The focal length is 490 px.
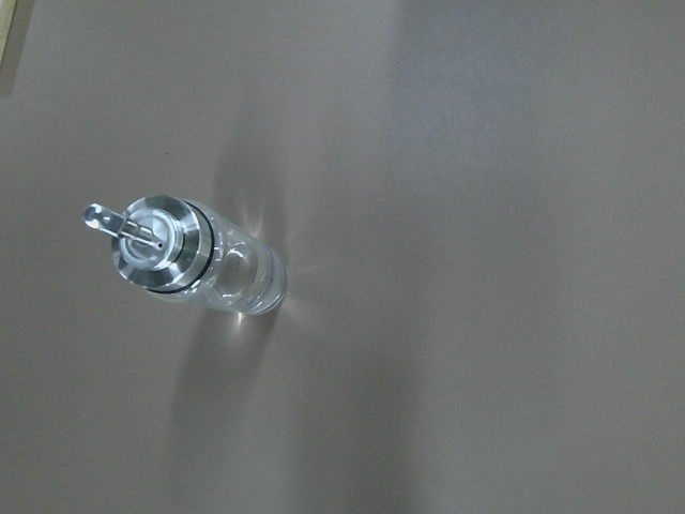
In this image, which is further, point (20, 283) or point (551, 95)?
point (20, 283)

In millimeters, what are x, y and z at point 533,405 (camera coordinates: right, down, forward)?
(145, 115, 379)

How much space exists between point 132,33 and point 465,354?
42.4 cm

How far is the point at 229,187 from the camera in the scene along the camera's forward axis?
0.44 meters

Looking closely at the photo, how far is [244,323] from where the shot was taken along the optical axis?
1.369 ft

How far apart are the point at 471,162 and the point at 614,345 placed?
0.18 m

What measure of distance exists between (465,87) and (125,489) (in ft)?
1.45

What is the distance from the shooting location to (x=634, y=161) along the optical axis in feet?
1.29

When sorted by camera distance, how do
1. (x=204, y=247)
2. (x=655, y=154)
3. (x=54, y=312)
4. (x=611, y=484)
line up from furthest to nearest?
(x=54, y=312)
(x=655, y=154)
(x=611, y=484)
(x=204, y=247)

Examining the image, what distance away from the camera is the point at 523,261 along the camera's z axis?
0.40 m

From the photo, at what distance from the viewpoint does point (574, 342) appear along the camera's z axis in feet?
1.25

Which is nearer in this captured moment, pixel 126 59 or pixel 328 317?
pixel 328 317

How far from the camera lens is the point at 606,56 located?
0.41 meters

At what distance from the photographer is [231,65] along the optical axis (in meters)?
0.45

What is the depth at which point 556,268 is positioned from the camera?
391 millimetres

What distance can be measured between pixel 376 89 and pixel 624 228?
23.3 centimetres

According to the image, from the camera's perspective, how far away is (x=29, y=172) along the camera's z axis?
0.47 m

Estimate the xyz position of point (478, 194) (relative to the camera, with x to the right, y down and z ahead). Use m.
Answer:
(0.111, -0.050, 0.407)

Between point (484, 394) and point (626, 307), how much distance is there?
5.03 inches

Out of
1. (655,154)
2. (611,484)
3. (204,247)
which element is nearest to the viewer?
(204,247)

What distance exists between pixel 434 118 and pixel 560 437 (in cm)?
27.3

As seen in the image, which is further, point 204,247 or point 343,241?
point 343,241

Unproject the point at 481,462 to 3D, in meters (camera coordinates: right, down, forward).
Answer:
(0.105, 0.158, 0.378)
